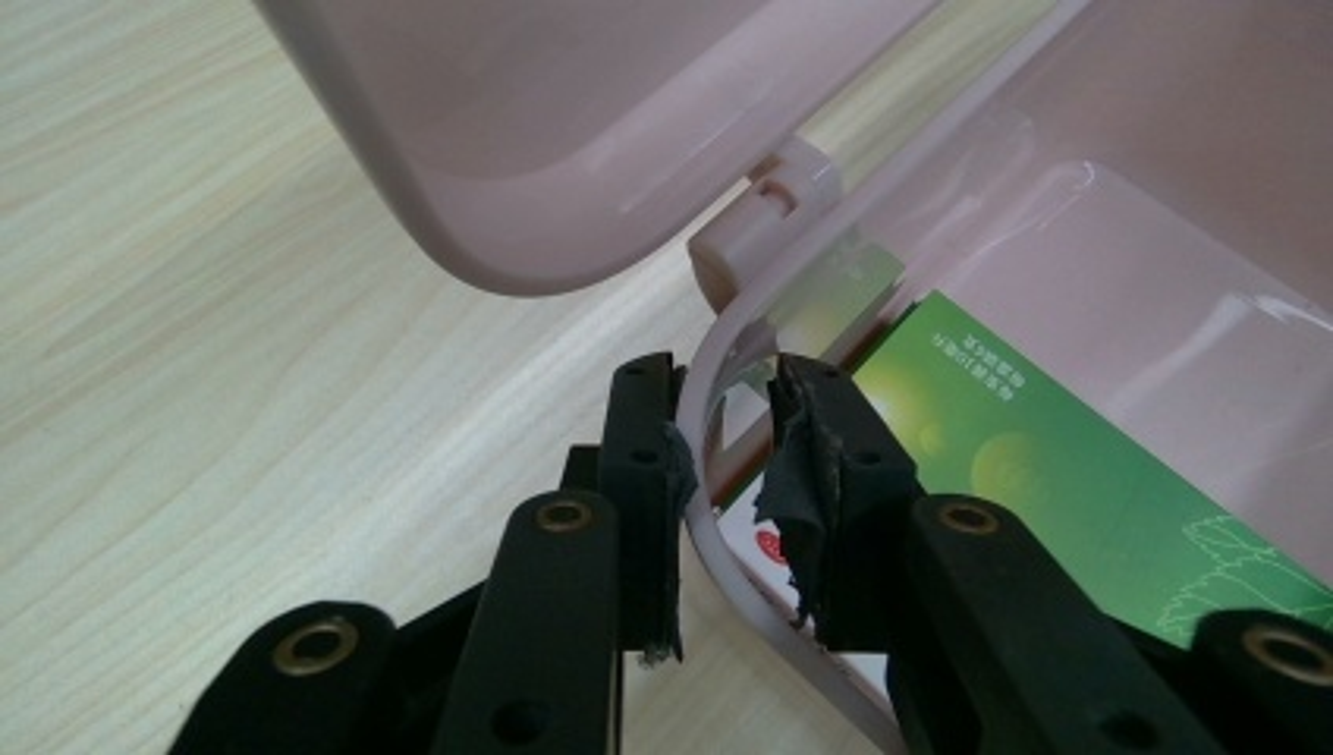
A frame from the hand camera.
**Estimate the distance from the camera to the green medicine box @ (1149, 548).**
159 millimetres

